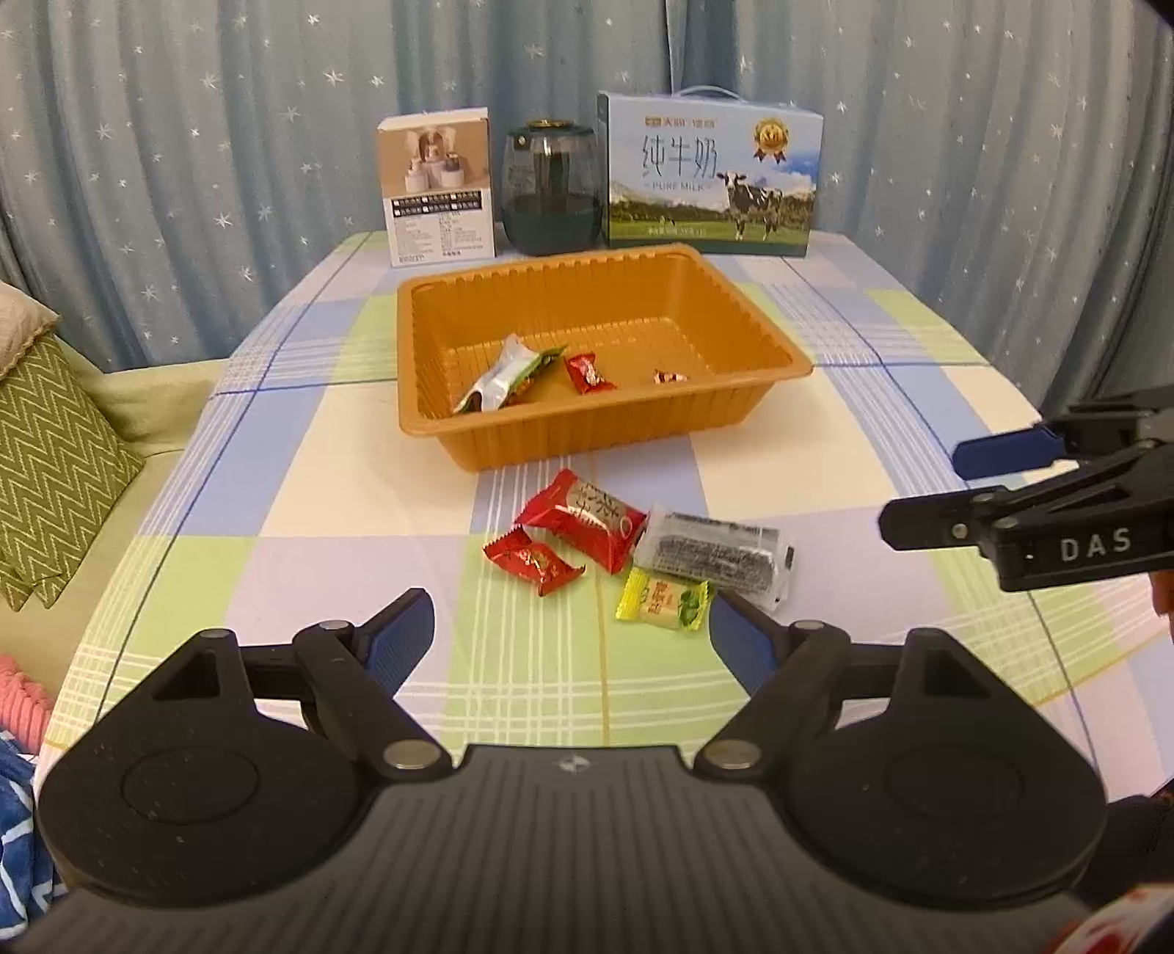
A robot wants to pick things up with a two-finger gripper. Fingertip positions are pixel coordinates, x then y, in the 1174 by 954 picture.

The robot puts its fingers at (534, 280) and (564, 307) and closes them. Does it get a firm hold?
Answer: Yes

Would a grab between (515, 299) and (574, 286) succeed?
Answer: No

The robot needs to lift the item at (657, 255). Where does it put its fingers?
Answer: [[385, 399], [452, 372]]

